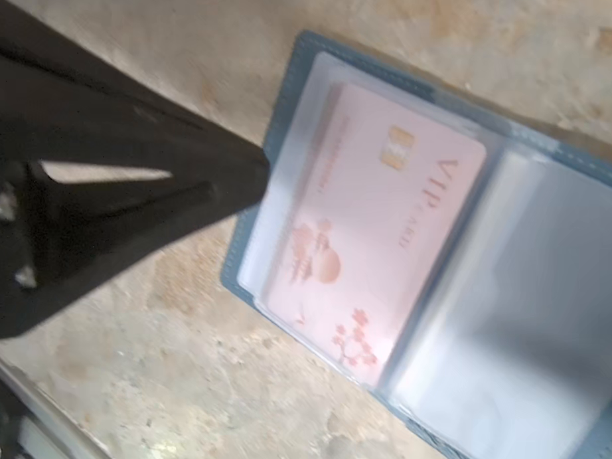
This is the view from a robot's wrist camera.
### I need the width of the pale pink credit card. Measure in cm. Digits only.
5.7

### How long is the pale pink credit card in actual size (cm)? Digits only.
8.9

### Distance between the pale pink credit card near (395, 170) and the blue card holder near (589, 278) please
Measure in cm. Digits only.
6.9

